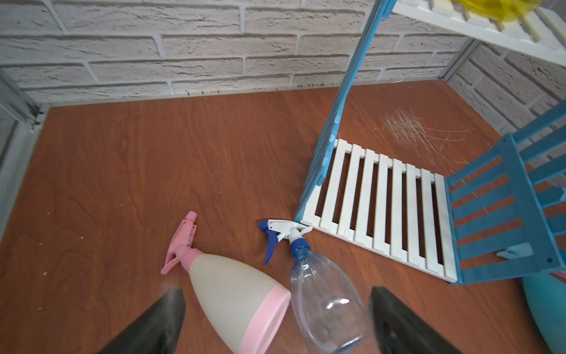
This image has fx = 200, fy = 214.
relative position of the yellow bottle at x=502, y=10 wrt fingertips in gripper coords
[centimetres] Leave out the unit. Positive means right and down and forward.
+19.8, -13.6, +15.9
